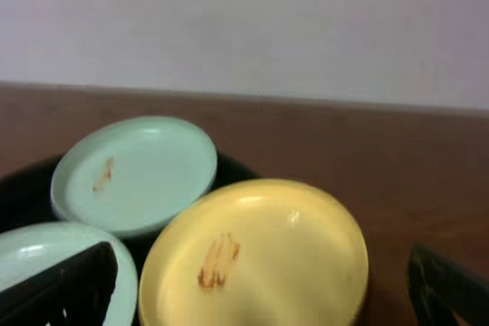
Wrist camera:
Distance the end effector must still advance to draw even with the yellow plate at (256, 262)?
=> 0.140 m
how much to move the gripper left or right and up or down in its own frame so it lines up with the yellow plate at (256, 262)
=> left 0.001 m, down 0.129 m
